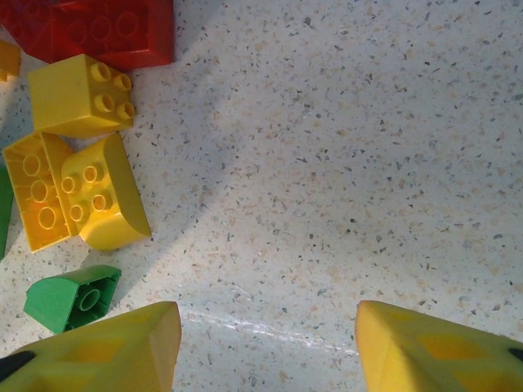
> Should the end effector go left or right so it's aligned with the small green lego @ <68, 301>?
left
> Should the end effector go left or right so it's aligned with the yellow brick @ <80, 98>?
left
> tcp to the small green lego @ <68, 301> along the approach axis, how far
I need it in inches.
2.1
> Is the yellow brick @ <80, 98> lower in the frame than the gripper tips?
no
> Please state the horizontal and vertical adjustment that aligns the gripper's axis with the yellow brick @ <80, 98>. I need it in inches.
3.6 to the left, 1.9 up
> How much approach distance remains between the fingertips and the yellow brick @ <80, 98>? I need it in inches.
3.7
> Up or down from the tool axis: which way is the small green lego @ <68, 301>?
down
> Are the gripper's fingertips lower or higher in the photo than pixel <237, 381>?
higher
